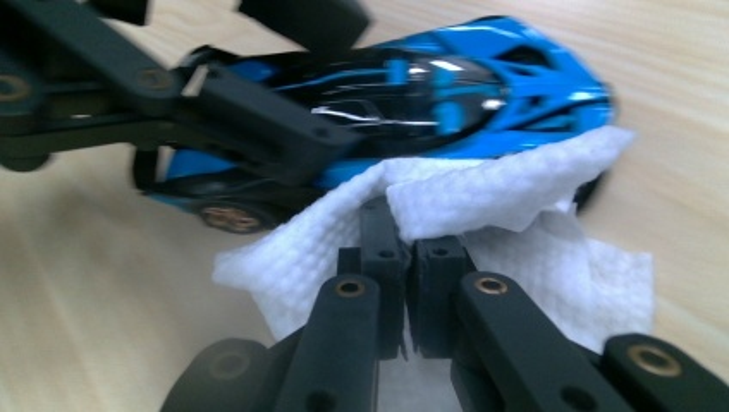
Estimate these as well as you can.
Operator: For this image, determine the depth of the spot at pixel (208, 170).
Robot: 0.112 meters
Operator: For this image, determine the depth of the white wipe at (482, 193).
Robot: 0.068 meters
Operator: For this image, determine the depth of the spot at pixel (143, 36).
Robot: 0.229 meters
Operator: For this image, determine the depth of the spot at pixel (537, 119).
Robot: 0.105 meters
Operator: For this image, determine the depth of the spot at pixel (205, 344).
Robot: 0.115 meters
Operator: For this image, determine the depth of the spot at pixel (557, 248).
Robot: 0.086 meters
